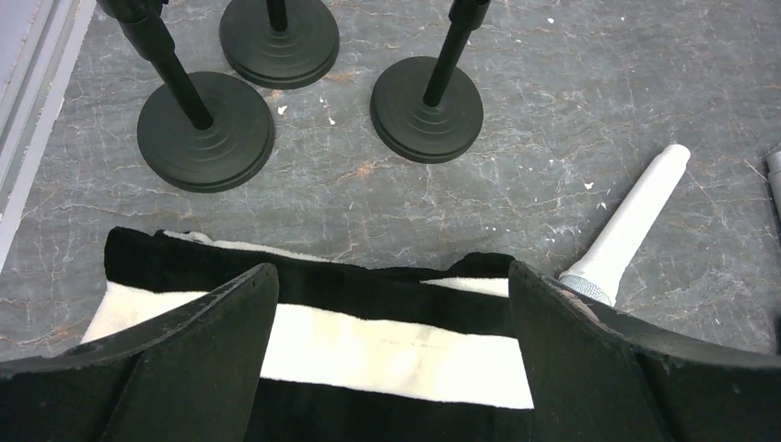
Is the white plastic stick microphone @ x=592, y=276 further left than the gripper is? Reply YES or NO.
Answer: NO
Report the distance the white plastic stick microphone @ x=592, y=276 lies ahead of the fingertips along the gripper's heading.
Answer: Looks like 96 mm.
